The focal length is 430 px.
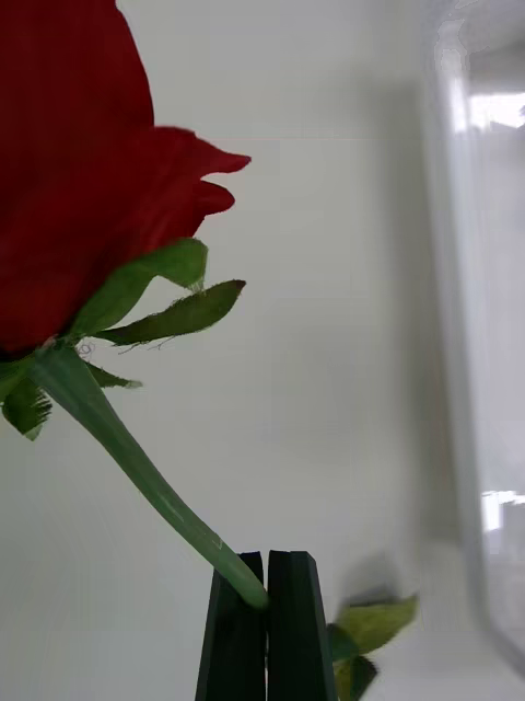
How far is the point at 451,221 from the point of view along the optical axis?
244mm

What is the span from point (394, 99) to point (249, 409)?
19.8cm

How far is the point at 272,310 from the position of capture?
0.259 m

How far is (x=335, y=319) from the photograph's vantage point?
25.9cm

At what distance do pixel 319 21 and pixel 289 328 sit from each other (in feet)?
0.557

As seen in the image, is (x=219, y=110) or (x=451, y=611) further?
(x=451, y=611)

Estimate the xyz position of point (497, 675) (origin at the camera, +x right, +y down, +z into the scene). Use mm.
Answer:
(167, 225, 297)

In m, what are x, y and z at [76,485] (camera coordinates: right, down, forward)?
(-0.118, 0.087, 0.280)

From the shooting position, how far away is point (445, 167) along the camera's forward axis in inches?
9.55

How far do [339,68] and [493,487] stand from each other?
26.8 cm

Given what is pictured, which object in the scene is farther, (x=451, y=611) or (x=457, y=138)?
(x=451, y=611)

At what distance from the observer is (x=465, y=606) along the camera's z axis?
28.9cm

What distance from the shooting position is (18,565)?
29.0 cm

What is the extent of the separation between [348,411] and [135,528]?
0.160 m

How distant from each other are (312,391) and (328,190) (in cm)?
12.0

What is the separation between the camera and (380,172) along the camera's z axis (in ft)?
0.805

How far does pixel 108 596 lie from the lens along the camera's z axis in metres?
0.293

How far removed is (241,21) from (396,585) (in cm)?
35.8

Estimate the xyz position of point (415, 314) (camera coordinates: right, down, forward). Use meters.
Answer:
(0.095, -0.022, 0.258)

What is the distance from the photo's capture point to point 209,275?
25.6 cm
